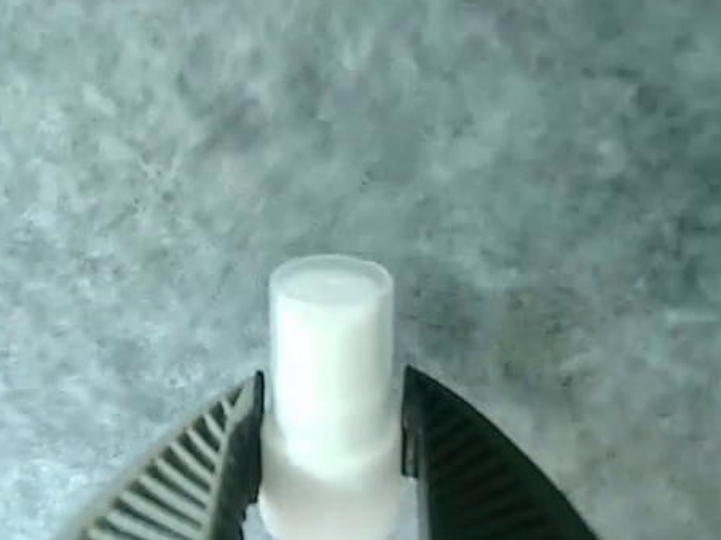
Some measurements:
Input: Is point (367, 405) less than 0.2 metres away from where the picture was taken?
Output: yes
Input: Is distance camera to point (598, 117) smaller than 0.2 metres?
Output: yes
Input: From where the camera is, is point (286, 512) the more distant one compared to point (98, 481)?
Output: no
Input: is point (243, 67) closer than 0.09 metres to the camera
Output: no
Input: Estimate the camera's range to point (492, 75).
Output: Maybe 0.126 metres.
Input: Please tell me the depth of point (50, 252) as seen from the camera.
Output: Approximately 0.145 metres.
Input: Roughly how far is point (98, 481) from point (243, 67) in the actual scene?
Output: Somewhere around 0.093 metres.
